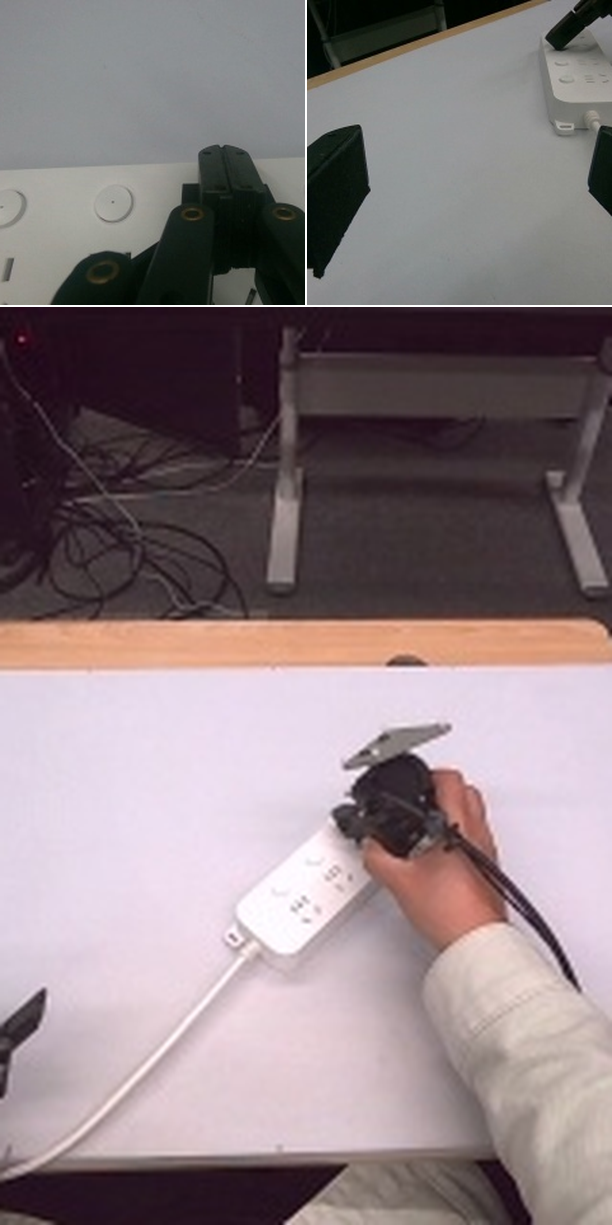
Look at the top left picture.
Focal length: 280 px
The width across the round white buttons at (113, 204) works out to fourteen millimetres.
